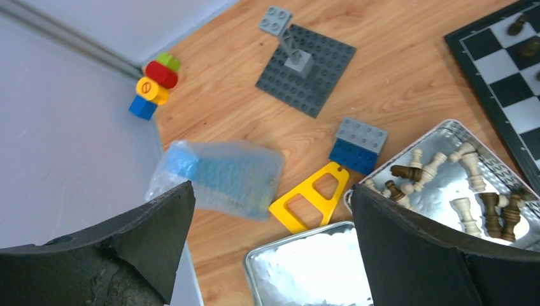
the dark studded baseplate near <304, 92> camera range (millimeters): 453
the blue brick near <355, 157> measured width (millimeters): 33
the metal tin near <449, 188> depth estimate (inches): 14.2
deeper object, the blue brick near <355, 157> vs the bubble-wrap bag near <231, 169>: blue brick
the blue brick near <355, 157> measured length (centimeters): 6.3
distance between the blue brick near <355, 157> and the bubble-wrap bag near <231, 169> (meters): 0.180
